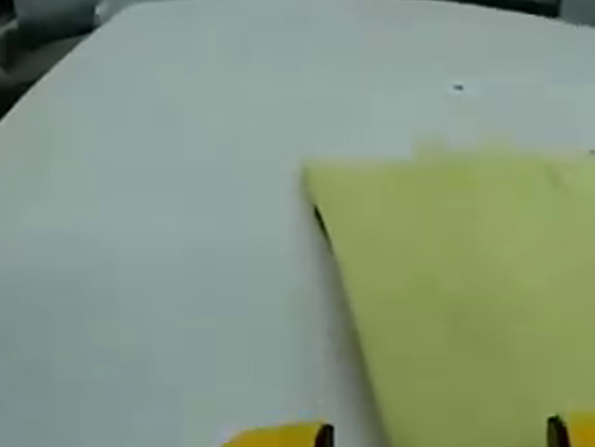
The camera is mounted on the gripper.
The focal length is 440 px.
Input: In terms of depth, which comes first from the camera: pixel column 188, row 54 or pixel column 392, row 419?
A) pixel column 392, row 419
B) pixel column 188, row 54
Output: A
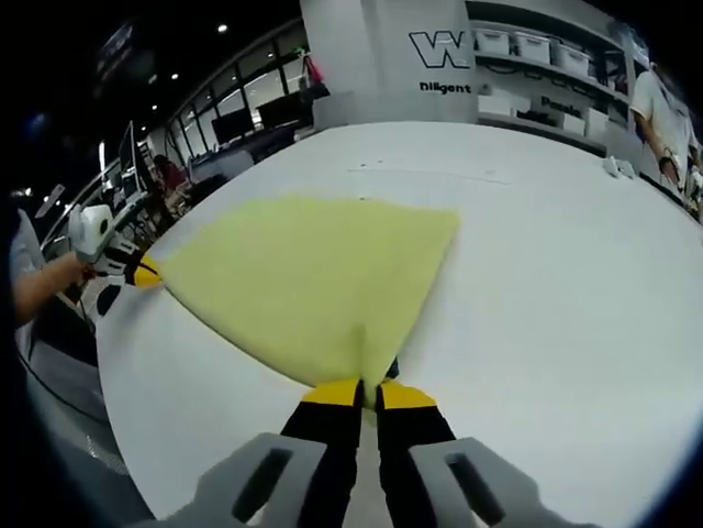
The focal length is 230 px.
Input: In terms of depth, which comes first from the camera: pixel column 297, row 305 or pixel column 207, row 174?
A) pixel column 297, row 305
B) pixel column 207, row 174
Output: A
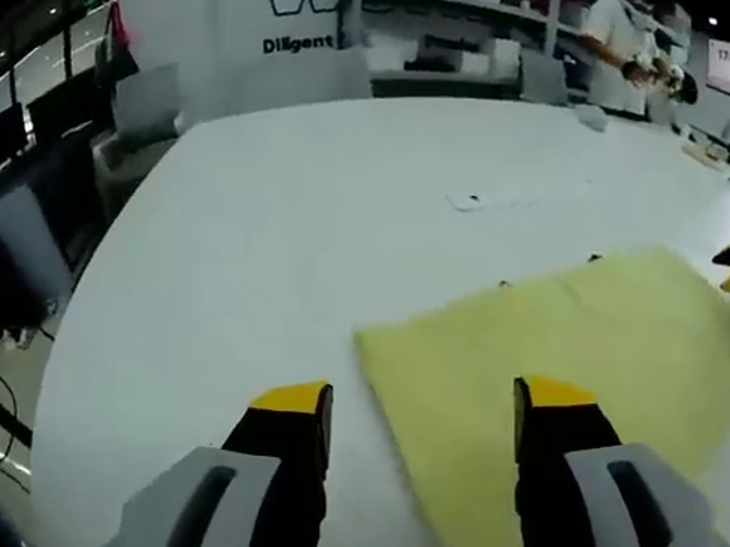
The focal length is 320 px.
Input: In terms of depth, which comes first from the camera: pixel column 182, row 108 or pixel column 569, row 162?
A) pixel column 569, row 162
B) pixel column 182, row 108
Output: A
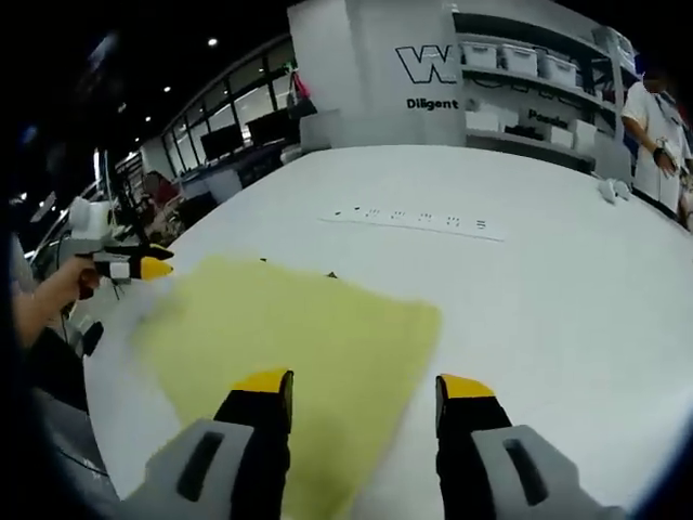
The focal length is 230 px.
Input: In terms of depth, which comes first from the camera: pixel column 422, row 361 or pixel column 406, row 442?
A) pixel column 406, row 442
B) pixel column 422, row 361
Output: A
